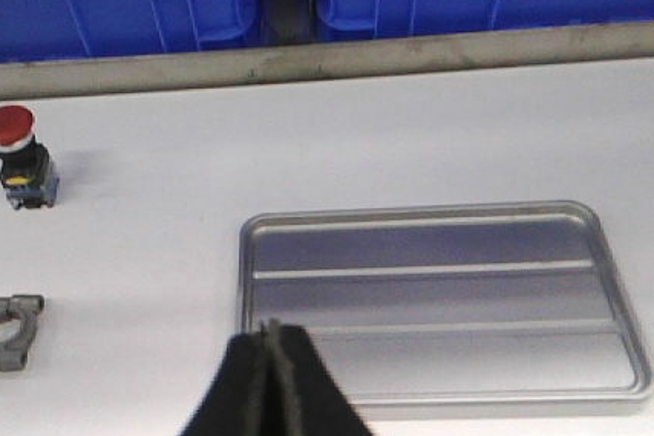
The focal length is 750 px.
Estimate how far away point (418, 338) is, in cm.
45.2
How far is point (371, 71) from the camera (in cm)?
63.0
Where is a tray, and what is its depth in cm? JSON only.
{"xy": [444, 308], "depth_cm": 46.5}
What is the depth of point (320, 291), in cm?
48.2
